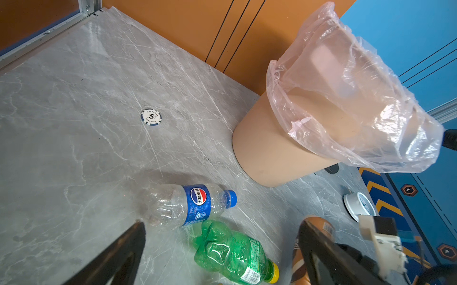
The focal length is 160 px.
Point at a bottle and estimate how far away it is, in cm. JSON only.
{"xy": [180, 205], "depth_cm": 22.0}
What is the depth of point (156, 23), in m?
0.484
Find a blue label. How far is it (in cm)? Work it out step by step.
Pixel: (197, 193)
Opposite edges: (187, 204), (211, 204)
Size in the image = 211 - 187 = 24 px
Actual size ~ 3.8 cm
Distance from the camera = focal length * actual size / size in the image = 160 * 3.8 / 24 = 25.3 cm
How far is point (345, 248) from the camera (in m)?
0.242
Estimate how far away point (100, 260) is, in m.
0.066
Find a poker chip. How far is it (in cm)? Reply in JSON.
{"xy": [151, 117], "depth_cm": 33.5}
